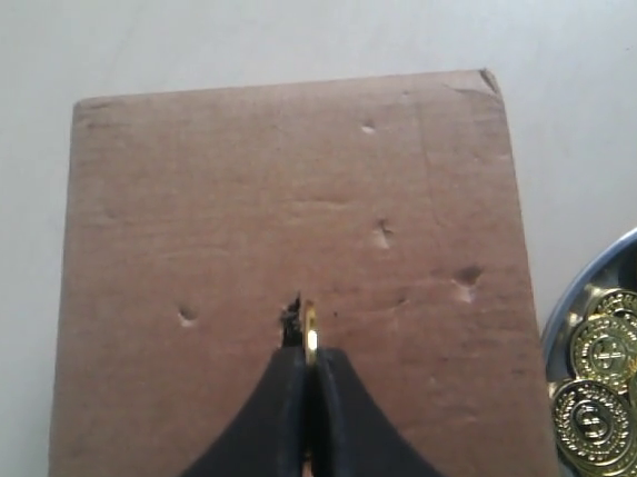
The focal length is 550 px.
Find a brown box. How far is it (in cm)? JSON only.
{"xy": [361, 195], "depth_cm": 16.2}
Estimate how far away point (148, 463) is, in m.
0.15
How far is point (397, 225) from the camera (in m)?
0.16
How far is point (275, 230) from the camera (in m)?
0.16
